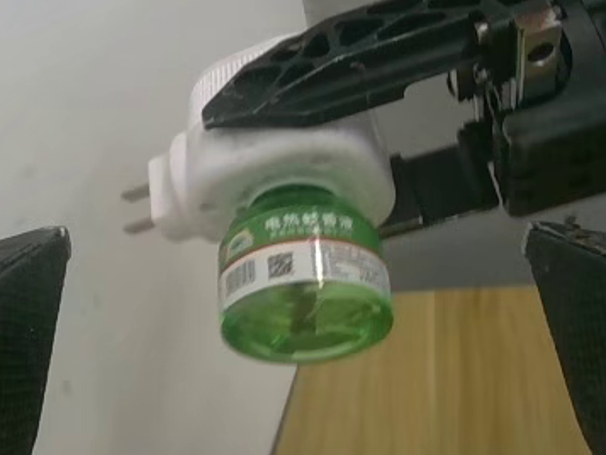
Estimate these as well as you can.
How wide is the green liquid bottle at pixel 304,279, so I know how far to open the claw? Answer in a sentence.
The physical width of the green liquid bottle at pixel 304,279 comes out to 3.3 centimeters.

